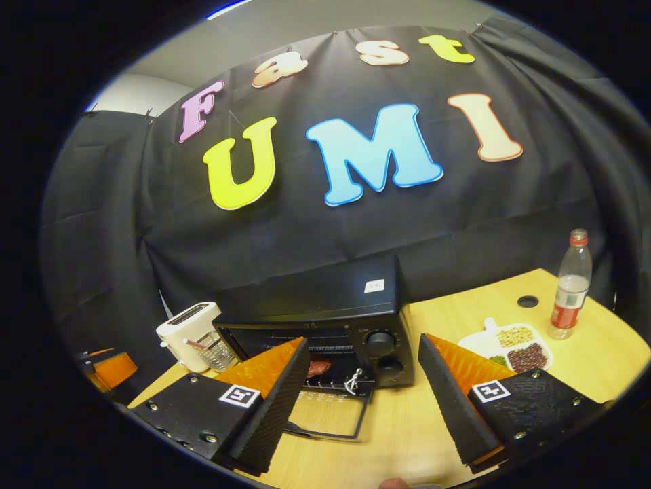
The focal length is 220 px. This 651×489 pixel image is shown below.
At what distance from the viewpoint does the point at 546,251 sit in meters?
0.391

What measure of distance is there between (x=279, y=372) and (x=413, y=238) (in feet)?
1.656

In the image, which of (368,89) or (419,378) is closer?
(419,378)

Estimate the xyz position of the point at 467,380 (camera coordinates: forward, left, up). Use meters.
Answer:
(0.065, -0.062, -0.072)

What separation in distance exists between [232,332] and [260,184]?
472 millimetres

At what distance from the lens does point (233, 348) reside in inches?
13.39

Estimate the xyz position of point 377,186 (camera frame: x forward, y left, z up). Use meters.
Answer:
(0.534, -0.130, 0.170)

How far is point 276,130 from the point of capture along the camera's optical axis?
596 millimetres

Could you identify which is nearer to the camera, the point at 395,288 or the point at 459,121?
the point at 395,288

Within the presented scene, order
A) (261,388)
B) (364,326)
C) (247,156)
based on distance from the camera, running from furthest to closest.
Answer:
1. (247,156)
2. (364,326)
3. (261,388)

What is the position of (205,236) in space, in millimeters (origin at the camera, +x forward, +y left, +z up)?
(709, 439, 36)

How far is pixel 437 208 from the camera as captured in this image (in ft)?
1.629

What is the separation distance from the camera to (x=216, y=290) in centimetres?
72.9

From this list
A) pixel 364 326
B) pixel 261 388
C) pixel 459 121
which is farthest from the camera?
pixel 459 121

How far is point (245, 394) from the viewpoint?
0.219 feet

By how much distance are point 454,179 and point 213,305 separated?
76.9cm

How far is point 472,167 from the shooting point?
1.482ft

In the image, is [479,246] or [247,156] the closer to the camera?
[479,246]

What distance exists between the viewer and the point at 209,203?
0.687 meters

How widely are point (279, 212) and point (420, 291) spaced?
46.5 cm

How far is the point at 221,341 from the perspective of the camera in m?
0.467

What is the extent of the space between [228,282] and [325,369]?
0.524 metres

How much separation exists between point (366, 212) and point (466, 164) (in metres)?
0.317
